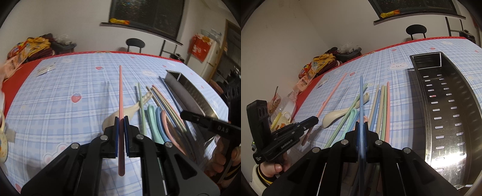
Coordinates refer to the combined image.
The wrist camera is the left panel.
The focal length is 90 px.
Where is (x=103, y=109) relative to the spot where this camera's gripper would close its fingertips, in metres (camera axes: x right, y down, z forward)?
(-0.036, -0.009, 0.057)

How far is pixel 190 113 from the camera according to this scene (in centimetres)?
13.4

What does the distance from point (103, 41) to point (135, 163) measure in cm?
126.6

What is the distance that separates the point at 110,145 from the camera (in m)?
0.073

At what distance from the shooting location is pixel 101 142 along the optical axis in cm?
7.2

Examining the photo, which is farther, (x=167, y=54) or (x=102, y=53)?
(x=167, y=54)

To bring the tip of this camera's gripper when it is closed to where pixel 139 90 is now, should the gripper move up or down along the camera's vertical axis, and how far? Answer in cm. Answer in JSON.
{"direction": "up", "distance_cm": 5.2}

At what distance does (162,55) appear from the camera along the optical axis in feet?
4.770

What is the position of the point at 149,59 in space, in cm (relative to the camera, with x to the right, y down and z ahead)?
(16.7, -21.7, 49.2)

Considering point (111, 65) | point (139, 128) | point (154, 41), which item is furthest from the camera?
point (154, 41)

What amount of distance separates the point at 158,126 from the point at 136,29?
1.330 metres

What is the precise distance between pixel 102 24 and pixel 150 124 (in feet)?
3.991

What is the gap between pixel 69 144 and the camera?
12.2 cm

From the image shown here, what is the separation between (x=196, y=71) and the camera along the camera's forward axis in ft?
4.512

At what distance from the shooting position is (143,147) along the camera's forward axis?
0.218ft

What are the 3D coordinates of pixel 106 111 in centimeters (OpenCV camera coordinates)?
(-2.9, 3.0, 18.5)

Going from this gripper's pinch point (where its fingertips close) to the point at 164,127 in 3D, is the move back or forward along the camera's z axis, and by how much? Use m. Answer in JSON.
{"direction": "forward", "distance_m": 0.031}

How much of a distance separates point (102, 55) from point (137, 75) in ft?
0.744

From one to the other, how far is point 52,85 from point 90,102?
14.0 cm

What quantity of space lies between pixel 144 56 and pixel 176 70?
0.697 ft

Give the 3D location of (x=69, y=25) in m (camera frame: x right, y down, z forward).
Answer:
(-0.611, -0.856, 0.734)

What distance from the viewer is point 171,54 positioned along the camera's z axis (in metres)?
1.249

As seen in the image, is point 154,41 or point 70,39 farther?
point 154,41

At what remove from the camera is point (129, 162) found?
4.60 inches

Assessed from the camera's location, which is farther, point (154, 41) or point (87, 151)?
point (154, 41)

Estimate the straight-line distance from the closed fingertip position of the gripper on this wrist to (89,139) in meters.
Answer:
0.062

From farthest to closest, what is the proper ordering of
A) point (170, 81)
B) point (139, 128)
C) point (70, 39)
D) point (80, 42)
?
point (80, 42) → point (70, 39) → point (170, 81) → point (139, 128)
